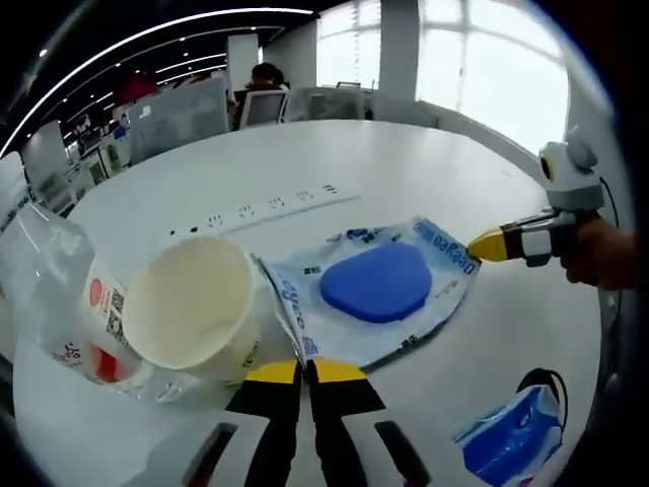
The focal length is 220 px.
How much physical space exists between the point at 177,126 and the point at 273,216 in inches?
31.84

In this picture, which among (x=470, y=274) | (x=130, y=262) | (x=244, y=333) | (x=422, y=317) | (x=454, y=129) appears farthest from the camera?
(x=454, y=129)

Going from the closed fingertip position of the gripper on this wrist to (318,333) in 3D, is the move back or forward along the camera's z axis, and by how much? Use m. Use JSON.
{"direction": "forward", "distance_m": 0.026}

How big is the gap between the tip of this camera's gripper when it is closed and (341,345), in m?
0.03

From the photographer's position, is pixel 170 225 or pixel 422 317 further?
pixel 170 225

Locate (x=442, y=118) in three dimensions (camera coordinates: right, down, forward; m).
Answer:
(1.365, -1.496, 1.641)

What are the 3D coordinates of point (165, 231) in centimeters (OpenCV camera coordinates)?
(-21.6, -3.7, 25.4)

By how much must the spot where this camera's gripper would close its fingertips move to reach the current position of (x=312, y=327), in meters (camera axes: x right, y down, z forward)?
(0.001, 0.001, 0.029)

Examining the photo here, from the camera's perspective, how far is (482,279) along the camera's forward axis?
18.4cm

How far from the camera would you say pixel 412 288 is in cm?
16.6

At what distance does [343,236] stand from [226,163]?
344mm

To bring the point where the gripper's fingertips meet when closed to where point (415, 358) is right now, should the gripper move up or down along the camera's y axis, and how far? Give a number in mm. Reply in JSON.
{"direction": "down", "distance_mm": 26}

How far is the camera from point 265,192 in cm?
30.5

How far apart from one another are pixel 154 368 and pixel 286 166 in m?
0.37

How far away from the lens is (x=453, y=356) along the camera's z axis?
0.441ft

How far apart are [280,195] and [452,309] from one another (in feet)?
0.85

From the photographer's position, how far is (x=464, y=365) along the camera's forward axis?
0.416 ft

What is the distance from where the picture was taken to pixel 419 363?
0.443 ft

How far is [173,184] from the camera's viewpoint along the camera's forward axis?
0.37 meters

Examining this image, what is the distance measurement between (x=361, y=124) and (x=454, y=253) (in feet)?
2.12

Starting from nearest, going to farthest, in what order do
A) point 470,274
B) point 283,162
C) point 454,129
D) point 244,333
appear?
point 244,333 < point 470,274 < point 283,162 < point 454,129

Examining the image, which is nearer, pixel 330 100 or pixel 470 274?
pixel 470 274

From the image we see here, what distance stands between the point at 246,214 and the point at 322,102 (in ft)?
4.83

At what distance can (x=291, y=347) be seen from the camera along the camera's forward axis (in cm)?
15.0

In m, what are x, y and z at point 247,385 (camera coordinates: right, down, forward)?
(-0.028, 0.053, 0.075)

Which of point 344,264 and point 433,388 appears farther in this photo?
point 344,264

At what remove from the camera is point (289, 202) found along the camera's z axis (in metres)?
0.28
